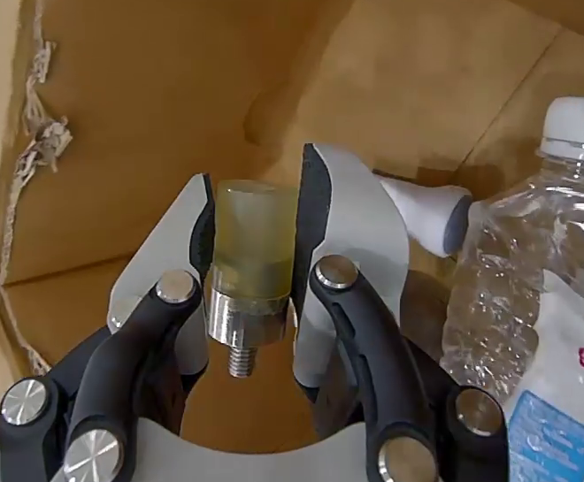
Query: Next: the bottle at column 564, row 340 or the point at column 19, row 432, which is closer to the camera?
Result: the point at column 19, row 432
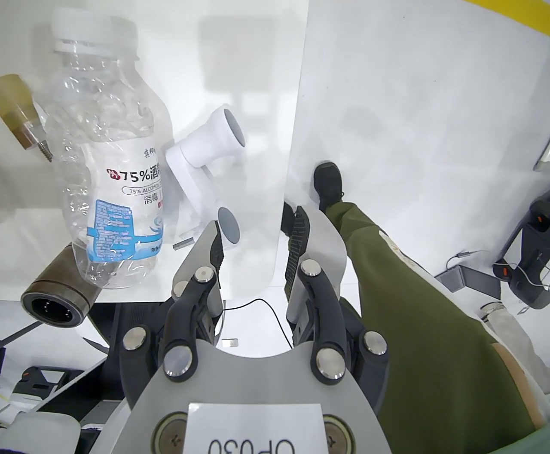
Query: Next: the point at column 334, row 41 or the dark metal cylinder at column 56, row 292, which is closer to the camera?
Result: the dark metal cylinder at column 56, row 292
